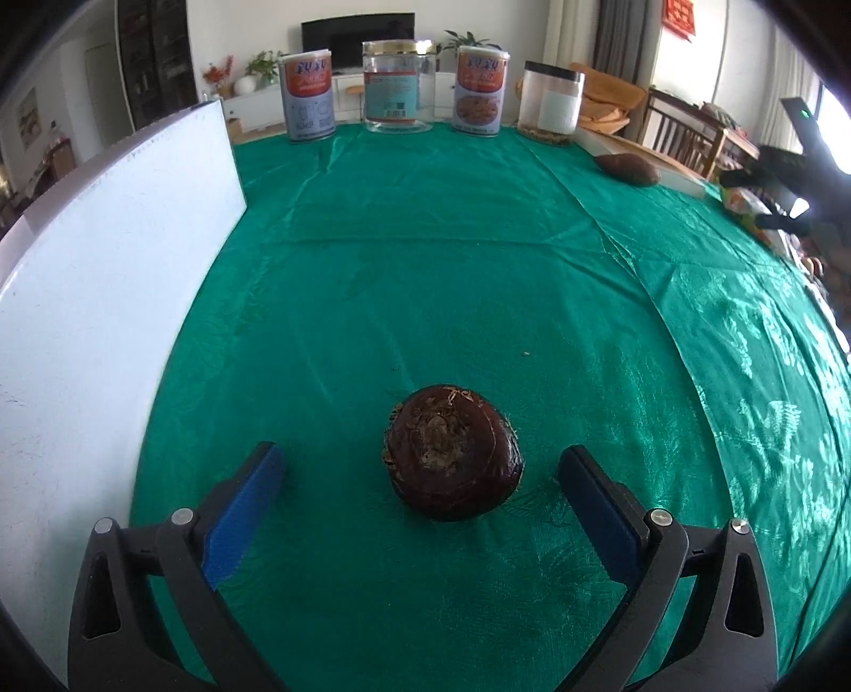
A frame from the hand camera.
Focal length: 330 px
the dark brown fruit at column 453, row 460 grip opening	4 centimeters
the dark brown fruit at column 453, row 460 depth (from camera)	9 centimeters
